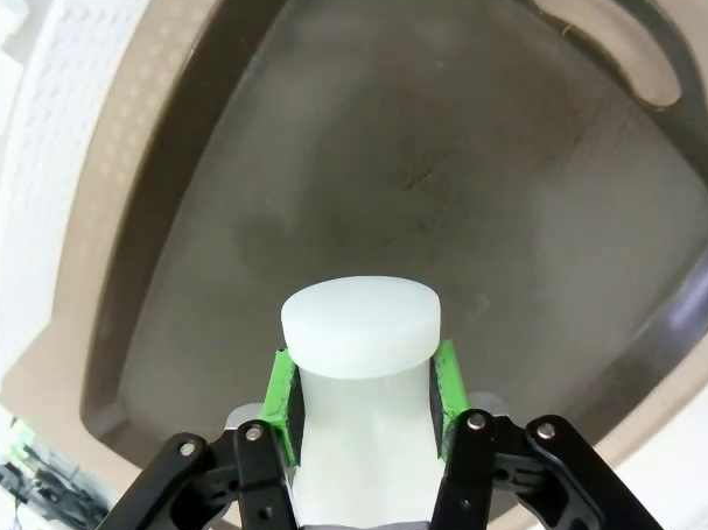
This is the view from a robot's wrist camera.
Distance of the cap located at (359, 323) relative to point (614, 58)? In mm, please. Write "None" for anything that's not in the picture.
164 millimetres
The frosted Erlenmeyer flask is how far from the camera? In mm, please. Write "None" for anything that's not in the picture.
None
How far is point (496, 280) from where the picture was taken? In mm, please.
203 millimetres
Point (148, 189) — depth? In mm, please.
179 millimetres
